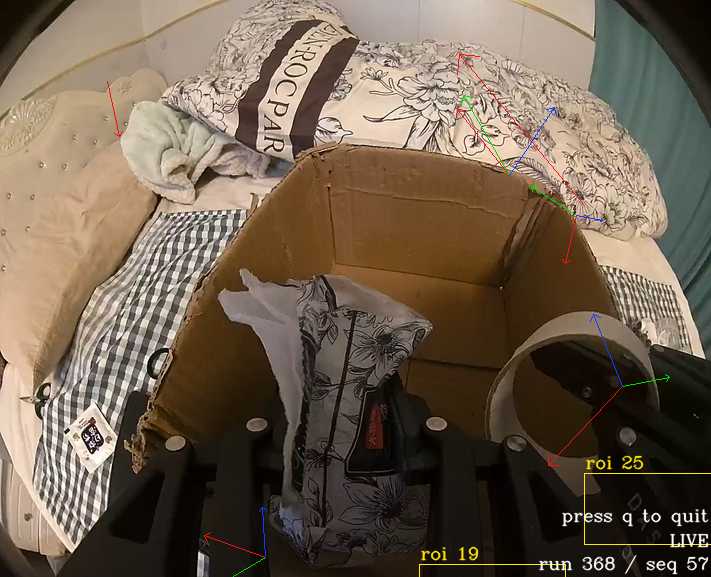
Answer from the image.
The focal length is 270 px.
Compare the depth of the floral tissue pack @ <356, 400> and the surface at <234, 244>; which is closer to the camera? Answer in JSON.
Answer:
{"result": "floral tissue pack @ <356, 400>"}
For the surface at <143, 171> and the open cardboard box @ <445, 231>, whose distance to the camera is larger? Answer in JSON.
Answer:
{"result": "surface at <143, 171>"}
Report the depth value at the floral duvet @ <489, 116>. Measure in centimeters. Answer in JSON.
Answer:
{"result_cm": 30.1}
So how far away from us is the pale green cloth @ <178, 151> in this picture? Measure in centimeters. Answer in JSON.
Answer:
{"result_cm": 39.4}
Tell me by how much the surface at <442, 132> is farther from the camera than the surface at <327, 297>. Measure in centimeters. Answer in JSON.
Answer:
{"result_cm": 19.8}
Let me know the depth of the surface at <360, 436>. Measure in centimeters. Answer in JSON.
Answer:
{"result_cm": 8.9}
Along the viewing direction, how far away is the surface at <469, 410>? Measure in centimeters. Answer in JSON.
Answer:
{"result_cm": 21.4}
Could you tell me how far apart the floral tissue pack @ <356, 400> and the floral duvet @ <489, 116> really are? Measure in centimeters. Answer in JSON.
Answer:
{"result_cm": 43.9}
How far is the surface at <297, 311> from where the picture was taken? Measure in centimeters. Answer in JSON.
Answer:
{"result_cm": 9.9}
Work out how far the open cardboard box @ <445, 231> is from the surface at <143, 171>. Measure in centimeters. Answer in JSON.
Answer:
{"result_cm": 52.4}
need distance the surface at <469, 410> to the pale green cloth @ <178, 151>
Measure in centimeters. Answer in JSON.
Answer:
{"result_cm": 60.8}
